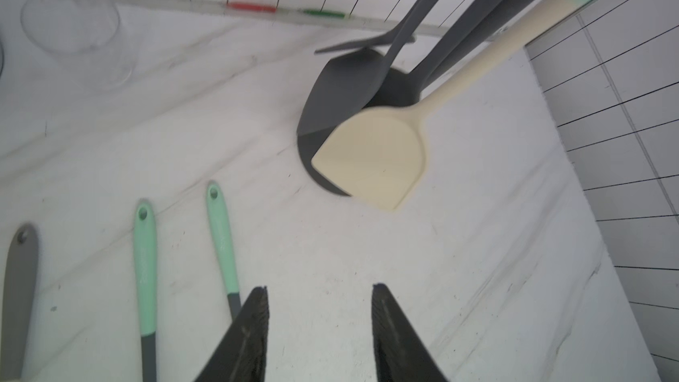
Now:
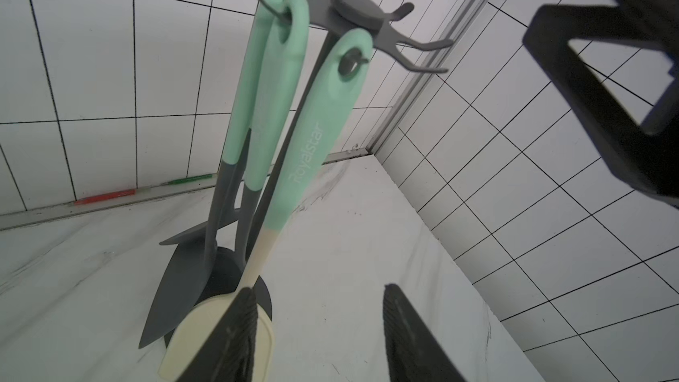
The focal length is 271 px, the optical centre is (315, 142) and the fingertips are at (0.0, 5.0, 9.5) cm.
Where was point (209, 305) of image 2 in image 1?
[379, 113]
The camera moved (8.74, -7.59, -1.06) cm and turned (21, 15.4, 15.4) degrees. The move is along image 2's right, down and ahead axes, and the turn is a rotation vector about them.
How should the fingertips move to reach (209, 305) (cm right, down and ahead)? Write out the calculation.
Same point in image 1: (379, 113)
Lens distortion: small
With the camera's turn undone = (379, 113) rotated by (-21, -15.4, -15.4) degrees = (309, 207)
Shift in x = 309 - 209 = 100 px
Pixels from centre = 309 - 315 = -6 px
Depth = (focal length × move right - pixels from centre × move ahead) / shift = (271 × 8.74 - (-6) × (-1.06)) / 100 = (2368.54 - 6.36) / 100 = 2362.18 / 100 = 23.6 cm
Right of the camera ≈ -9.3 cm
Down from the camera ≈ 13.3 cm
From the fingertips = (right, down, depth) - fingertips = (-9.3, 13.3, 23.6) - (0.0, 5.0, 9.5) = (-9.3, 8.3, 14.1) cm
Between the fingers? no
